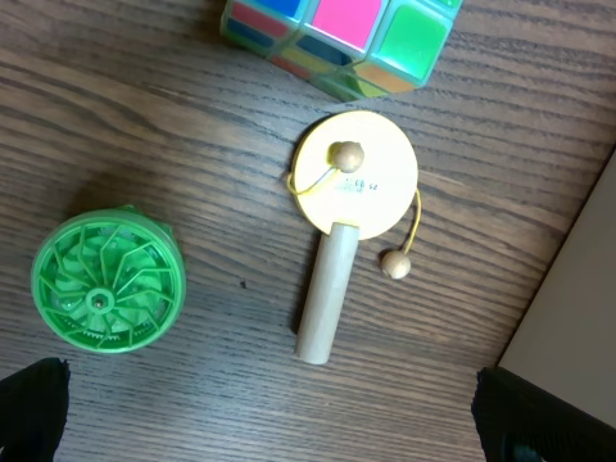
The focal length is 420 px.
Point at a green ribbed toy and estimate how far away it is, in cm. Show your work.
Location: (108, 267)
Edges: (32, 291), (183, 272)
Span in the image = √((183 - 32)² + (291 - 272)²) = 152 px
True span ≈ 5.0 cm
Distance = focal length × true span / span in the image = 420 × 5.0 / 152 = 13.8 cm
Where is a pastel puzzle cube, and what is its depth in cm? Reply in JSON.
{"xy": [358, 45], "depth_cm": 10.4}
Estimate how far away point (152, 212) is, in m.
0.162
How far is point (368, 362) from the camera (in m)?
0.194
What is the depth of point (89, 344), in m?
0.146
